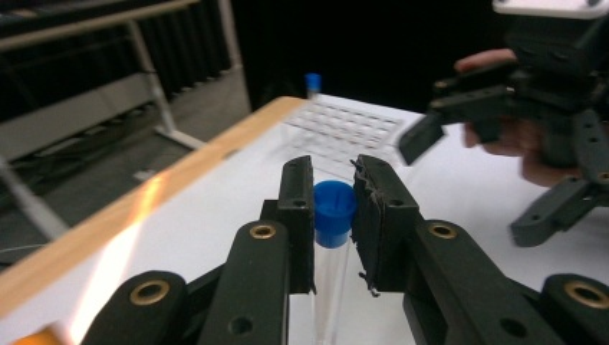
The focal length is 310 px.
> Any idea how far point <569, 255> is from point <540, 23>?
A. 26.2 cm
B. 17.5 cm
A
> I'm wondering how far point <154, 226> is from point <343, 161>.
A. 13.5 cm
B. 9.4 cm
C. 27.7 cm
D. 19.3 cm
C
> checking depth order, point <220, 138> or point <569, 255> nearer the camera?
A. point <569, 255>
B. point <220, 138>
A
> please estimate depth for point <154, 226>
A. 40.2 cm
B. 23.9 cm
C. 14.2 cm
A
